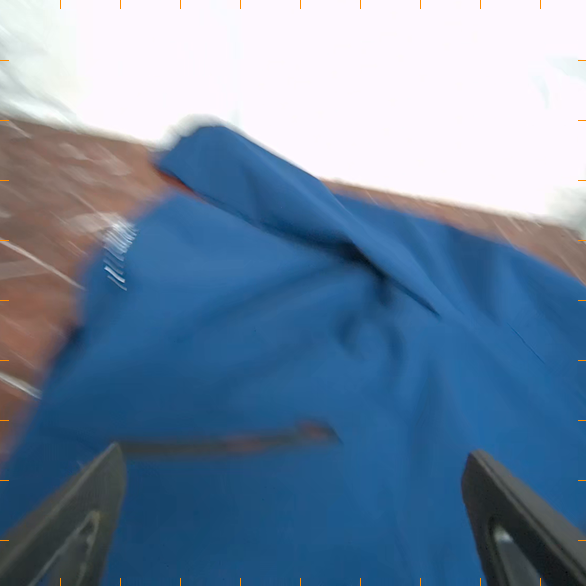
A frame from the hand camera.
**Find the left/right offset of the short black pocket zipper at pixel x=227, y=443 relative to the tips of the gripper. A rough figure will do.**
5 centimetres left

